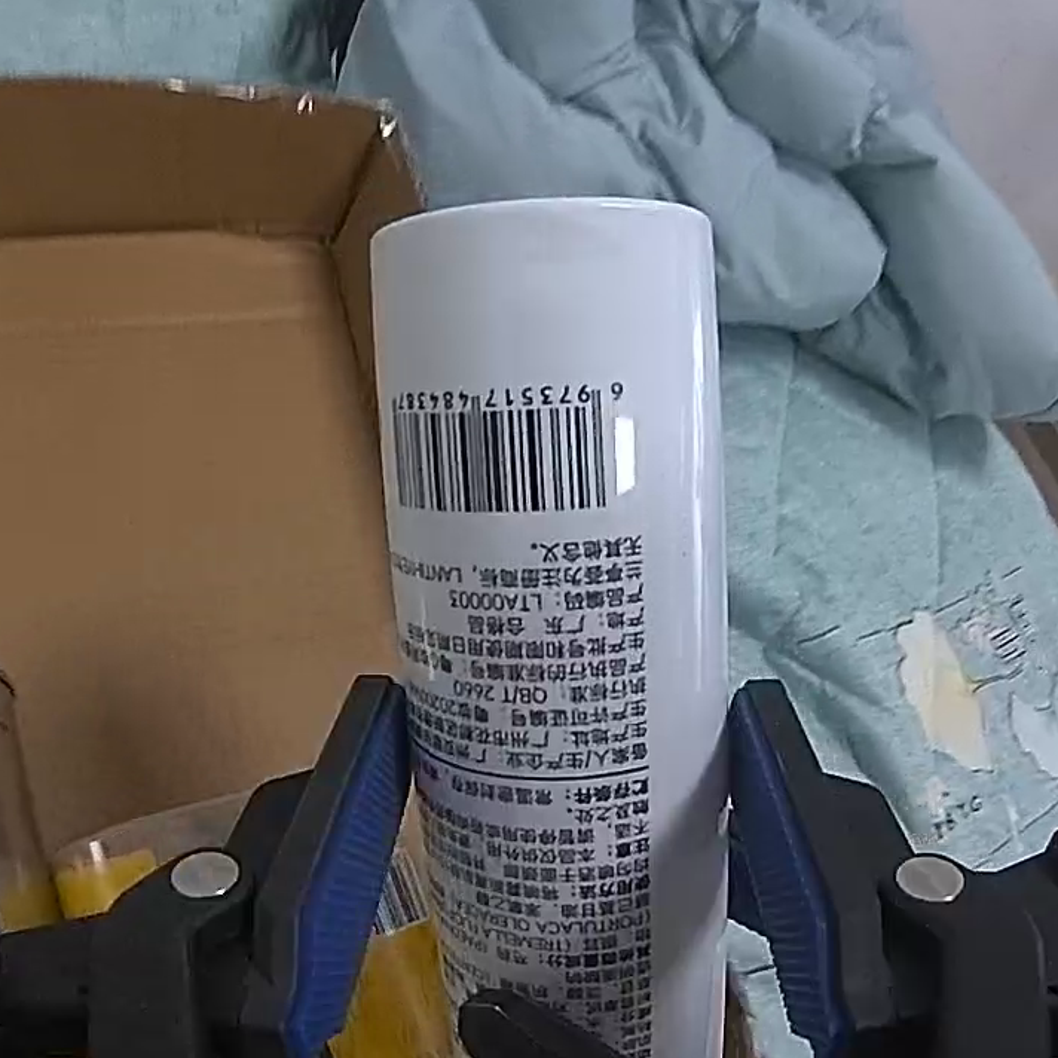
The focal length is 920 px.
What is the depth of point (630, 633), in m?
0.102
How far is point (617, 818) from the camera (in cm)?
10.2
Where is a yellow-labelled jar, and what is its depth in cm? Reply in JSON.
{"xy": [379, 1034], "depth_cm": 17.5}
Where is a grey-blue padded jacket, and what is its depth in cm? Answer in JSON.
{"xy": [693, 57], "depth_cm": 47.8}
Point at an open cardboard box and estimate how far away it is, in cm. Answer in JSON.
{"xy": [52, 398], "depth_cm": 31.8}
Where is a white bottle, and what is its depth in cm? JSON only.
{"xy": [556, 502], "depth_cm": 10.0}
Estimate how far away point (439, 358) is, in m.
0.102
